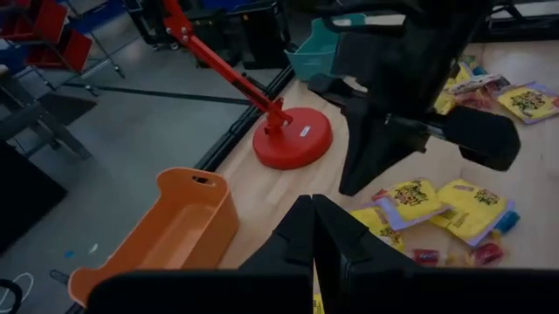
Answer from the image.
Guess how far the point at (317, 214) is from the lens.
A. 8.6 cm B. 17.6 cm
A
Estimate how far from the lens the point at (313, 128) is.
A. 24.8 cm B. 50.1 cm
B
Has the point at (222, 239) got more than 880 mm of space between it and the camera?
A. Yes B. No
B
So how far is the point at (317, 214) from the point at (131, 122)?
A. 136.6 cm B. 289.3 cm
B
